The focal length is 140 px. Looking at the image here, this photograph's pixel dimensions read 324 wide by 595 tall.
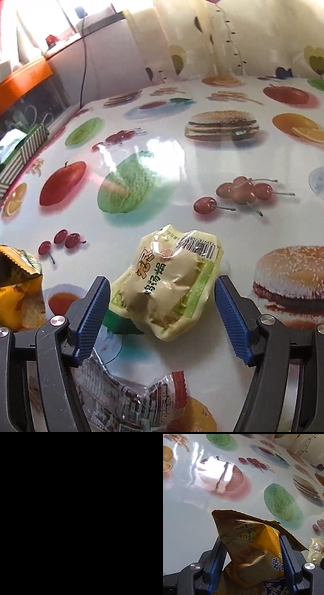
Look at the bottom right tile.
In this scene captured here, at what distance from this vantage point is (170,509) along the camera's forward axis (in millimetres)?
150

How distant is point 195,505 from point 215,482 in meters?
0.056

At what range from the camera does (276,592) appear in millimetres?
89

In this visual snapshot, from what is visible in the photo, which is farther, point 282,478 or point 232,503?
point 282,478

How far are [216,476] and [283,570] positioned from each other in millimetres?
172

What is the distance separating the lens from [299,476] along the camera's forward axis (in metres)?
0.345

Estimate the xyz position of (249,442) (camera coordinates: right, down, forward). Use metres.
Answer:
(0.015, -0.196, 0.352)

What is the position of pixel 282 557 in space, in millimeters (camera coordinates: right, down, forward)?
(27, 31, 95)

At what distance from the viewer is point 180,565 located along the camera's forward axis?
0.122m

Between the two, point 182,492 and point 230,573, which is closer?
point 230,573

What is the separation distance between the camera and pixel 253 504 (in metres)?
0.212

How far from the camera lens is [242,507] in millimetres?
200

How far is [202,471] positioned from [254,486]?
0.091 meters

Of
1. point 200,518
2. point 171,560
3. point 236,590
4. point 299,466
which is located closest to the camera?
point 236,590

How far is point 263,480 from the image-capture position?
26.1 centimetres

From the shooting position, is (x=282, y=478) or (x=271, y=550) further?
(x=282, y=478)

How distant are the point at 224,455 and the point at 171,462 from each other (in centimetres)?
10.8

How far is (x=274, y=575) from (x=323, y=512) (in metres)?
0.257

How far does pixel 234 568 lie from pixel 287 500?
0.633 feet

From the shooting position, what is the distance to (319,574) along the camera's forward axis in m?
0.067

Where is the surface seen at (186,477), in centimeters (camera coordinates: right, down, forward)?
(-8.2, -5.2, 18.7)

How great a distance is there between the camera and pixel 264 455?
13.26 inches

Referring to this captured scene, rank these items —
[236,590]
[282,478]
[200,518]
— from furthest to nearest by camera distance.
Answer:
[282,478]
[200,518]
[236,590]
